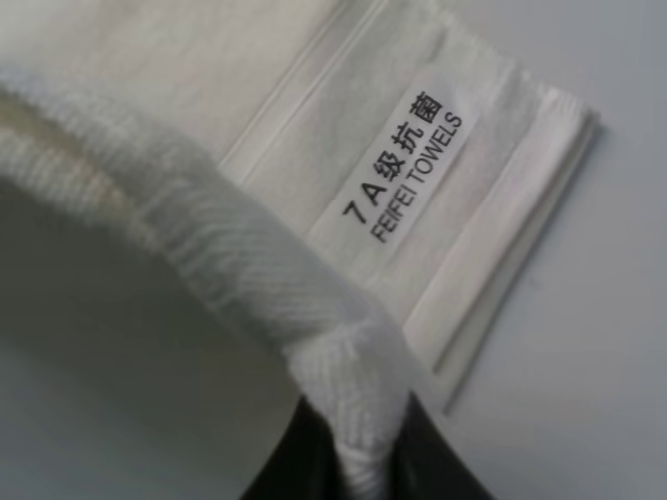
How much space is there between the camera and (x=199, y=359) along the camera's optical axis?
0.718ft

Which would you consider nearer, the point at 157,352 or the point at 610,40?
the point at 157,352

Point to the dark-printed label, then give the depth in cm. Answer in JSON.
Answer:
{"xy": [406, 168], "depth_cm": 24.6}

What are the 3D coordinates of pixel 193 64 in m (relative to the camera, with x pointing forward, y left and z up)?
(0.241, 0.053, 0.073)

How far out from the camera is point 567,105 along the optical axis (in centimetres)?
26.0

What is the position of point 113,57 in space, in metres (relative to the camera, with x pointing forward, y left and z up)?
(0.237, 0.082, 0.074)

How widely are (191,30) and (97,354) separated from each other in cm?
12.6

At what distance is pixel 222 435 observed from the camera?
0.217 metres

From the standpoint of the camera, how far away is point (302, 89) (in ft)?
0.810

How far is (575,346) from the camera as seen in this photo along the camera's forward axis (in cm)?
24.4

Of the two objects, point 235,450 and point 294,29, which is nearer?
point 235,450

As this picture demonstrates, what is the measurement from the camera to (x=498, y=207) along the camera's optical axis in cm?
24.9

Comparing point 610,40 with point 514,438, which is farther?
point 610,40

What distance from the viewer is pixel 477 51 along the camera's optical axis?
0.261m

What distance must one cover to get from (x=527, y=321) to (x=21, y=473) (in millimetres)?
186

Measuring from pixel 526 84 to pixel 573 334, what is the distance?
103mm

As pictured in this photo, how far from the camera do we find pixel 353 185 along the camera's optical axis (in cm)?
24.2

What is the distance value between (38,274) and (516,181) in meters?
0.181
